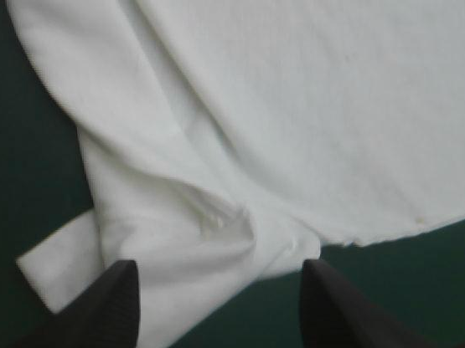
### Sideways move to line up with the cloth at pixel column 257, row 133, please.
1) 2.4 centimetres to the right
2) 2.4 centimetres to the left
1

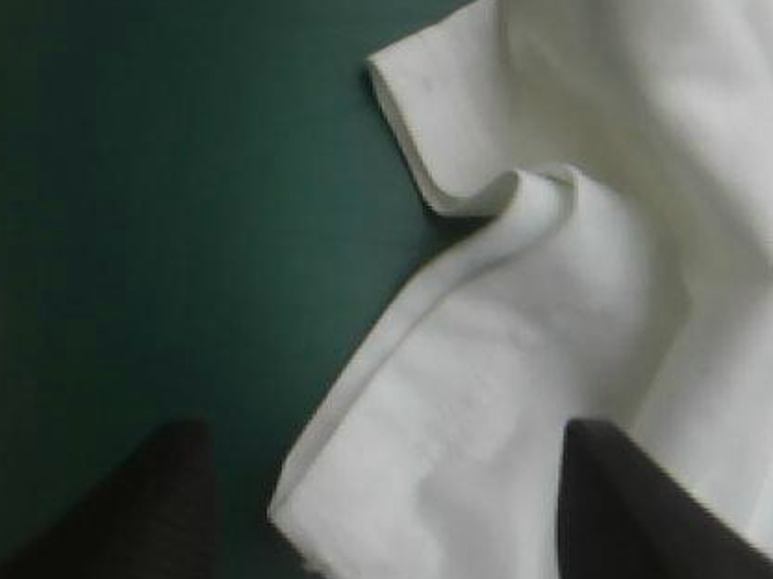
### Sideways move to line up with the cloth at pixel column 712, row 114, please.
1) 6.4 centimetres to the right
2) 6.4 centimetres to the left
1

